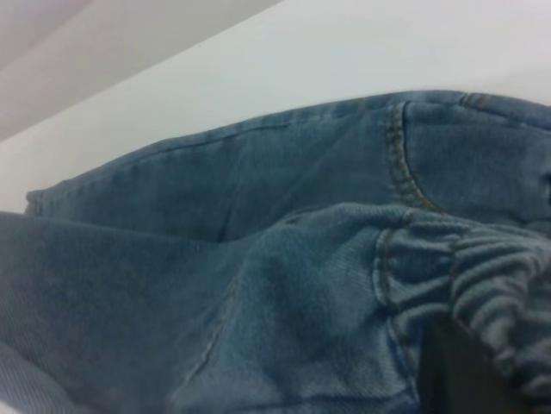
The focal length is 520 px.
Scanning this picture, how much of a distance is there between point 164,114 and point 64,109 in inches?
6.86

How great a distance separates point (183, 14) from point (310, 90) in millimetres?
164

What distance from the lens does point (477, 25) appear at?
0.274 m

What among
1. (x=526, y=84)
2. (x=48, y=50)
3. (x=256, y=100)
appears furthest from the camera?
(x=48, y=50)

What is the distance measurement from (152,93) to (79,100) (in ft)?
0.406

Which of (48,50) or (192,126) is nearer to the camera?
(192,126)

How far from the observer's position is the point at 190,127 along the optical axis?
0.401 meters

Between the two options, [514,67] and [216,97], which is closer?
[514,67]

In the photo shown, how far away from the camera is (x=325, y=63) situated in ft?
1.091

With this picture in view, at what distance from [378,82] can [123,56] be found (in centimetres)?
27.5

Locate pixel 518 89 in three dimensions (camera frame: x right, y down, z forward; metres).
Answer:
(0.121, -0.060, 0.257)

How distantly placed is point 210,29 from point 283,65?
0.302ft

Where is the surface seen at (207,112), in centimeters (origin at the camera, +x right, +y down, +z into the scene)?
(-4.7, -7.5, 39.2)

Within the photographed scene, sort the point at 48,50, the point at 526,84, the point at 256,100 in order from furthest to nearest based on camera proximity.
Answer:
the point at 48,50 > the point at 256,100 > the point at 526,84

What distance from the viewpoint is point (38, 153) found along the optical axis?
532mm

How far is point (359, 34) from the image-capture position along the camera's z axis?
321 mm

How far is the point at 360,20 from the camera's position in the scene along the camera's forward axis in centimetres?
32.3

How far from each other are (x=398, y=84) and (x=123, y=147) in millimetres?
249

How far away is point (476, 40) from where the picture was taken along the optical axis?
273mm

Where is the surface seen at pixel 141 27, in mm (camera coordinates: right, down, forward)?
(-114, -164, 467)

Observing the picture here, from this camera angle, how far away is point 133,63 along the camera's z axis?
474 millimetres

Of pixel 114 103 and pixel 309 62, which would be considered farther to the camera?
pixel 114 103

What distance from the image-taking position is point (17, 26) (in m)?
0.518
